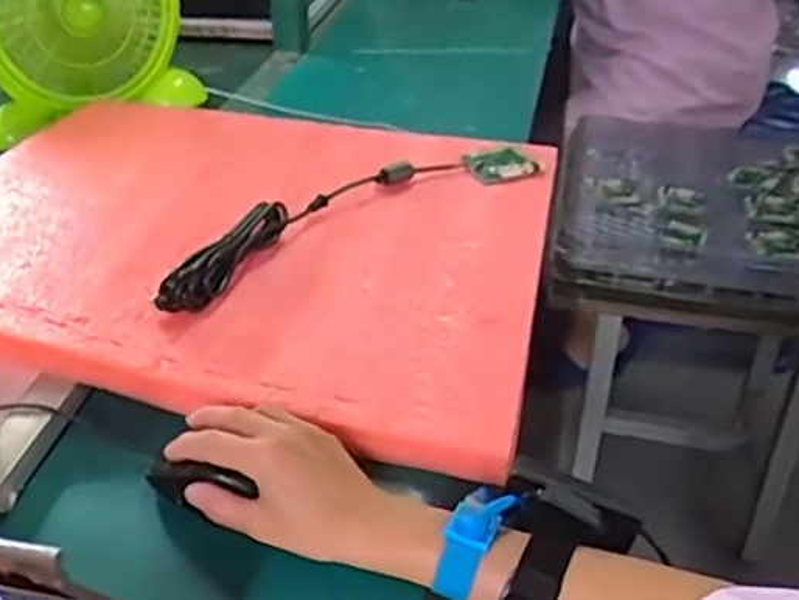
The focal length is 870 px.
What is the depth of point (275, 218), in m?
0.708
